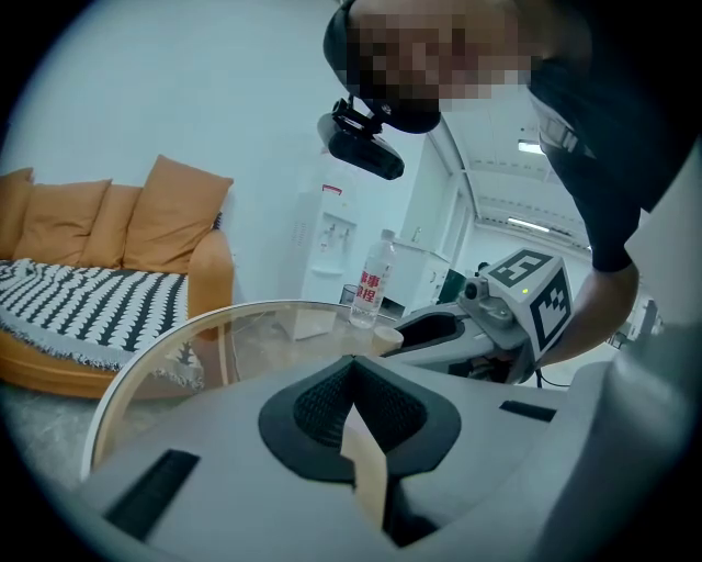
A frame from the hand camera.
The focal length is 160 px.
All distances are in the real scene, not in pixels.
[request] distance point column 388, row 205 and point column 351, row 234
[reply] Approx. 3.0 ft.
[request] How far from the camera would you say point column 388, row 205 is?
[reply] Approx. 5.5 ft.
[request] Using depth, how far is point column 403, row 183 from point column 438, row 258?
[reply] Approx. 3.1 ft.
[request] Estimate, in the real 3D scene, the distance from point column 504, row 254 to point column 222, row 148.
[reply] Approx. 23.6 ft.
